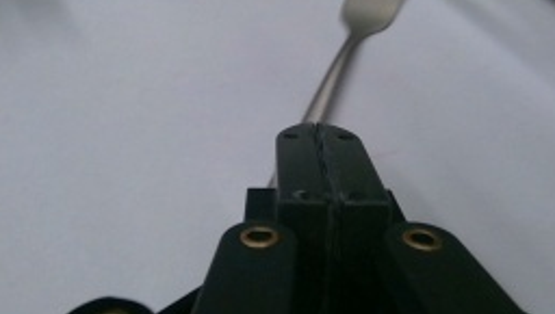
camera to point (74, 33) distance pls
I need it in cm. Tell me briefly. The depth of point (74, 33) is 22.2 centimeters.
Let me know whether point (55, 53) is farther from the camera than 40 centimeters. No
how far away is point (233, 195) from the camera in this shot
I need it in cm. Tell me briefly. Point (233, 195) lies at roughly 17.3 centimeters from the camera.
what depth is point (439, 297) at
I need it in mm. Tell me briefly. Seen from the camera, point (439, 297) lies at a depth of 60 millimeters.
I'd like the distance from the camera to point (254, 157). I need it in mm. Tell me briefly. The depth of point (254, 157) is 179 millimeters.
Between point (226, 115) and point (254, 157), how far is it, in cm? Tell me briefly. The distance from point (254, 157) to point (226, 115) is 2.3 centimeters.
